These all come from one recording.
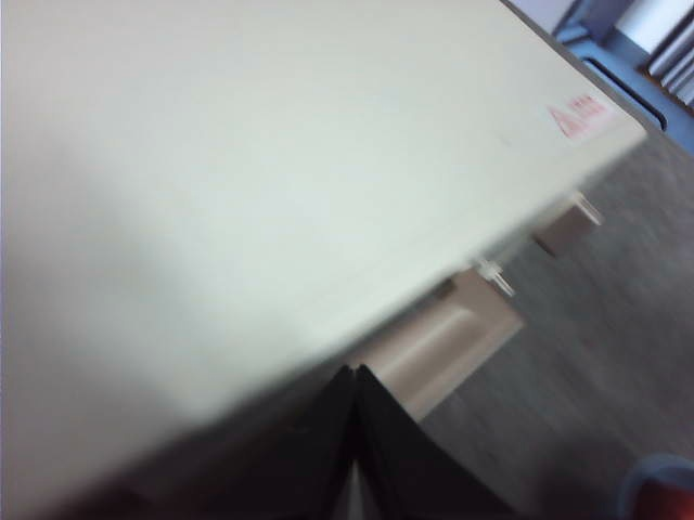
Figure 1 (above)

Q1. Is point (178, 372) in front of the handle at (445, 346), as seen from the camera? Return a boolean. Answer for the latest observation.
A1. True

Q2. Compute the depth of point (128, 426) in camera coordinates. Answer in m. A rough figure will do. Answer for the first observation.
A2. Roughly 0.10 metres.

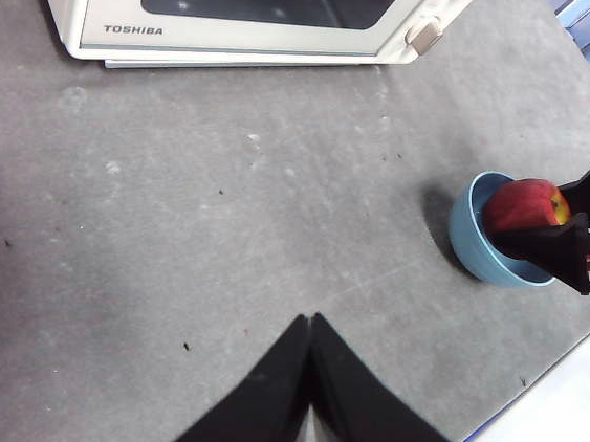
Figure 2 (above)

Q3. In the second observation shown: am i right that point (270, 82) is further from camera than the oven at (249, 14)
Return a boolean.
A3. True

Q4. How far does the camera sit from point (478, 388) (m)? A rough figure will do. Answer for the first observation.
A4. Roughly 0.37 metres.

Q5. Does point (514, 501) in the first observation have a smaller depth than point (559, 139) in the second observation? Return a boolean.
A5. True

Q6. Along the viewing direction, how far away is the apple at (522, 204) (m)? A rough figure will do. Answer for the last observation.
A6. Roughly 0.43 metres.

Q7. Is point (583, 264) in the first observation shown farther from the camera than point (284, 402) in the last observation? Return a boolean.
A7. True

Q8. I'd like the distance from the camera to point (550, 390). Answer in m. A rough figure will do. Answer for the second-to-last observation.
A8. Roughly 0.40 metres.

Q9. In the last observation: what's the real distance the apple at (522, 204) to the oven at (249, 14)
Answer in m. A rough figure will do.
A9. Roughly 0.29 metres.

